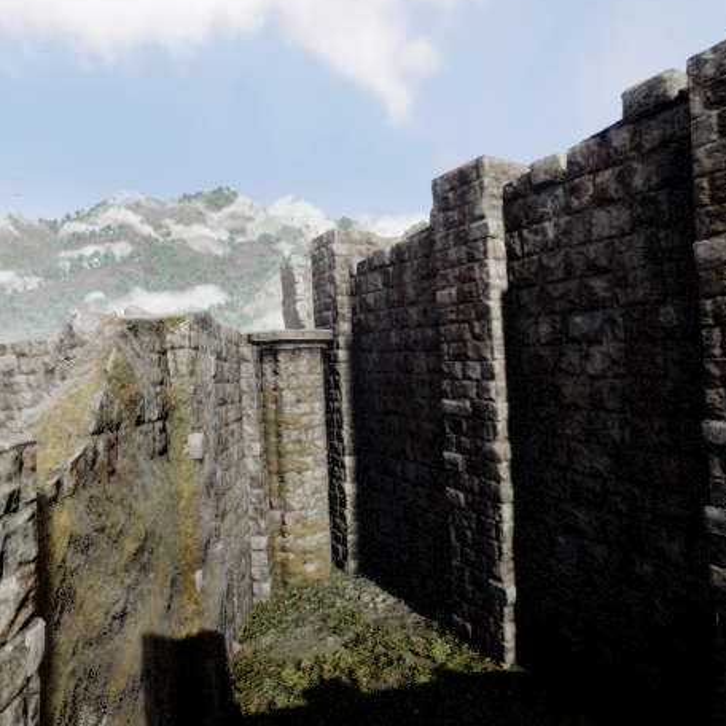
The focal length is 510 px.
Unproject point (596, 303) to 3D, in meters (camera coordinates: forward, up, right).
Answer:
(7.44, 0.82, 3.25)

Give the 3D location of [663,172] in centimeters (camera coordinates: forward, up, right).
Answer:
(669, 234, 370)

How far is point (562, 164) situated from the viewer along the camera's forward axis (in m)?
7.78

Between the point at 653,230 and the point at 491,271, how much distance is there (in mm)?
2362

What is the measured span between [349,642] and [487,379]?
215 inches

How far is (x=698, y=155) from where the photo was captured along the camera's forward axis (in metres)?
6.00

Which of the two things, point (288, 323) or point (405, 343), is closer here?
point (405, 343)

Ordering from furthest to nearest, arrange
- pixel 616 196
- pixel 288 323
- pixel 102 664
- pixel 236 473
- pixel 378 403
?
pixel 288 323, pixel 378 403, pixel 236 473, pixel 616 196, pixel 102 664

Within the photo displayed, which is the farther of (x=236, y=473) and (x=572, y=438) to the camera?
(x=236, y=473)

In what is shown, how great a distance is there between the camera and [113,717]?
4.53m

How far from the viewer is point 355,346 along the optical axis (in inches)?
503

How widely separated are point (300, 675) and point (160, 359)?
6.00m

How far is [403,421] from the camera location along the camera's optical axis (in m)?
11.2

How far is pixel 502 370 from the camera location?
854 centimetres

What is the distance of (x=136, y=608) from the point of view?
5.13 metres

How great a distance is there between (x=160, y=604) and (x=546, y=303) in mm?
6808

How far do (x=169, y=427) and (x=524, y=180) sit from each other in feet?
21.6

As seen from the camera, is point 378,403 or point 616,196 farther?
point 378,403

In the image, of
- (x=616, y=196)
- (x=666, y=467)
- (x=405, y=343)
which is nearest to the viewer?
(x=666, y=467)

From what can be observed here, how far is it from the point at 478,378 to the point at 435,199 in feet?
11.1

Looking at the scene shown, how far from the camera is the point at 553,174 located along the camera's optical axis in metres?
7.91

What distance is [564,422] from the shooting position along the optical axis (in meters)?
7.88

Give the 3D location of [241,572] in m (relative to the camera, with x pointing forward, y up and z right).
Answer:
(10.32, -4.38, -2.56)
